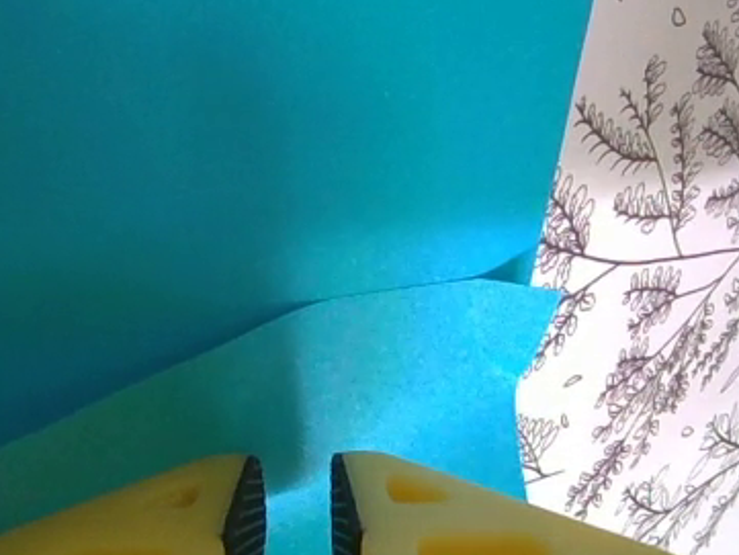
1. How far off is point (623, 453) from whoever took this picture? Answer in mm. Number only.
166
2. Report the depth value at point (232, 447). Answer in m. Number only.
0.091
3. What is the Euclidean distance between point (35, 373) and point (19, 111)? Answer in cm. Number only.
2.4
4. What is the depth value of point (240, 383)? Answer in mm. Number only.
88
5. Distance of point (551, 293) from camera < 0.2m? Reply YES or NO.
YES
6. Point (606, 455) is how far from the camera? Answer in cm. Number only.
16.2
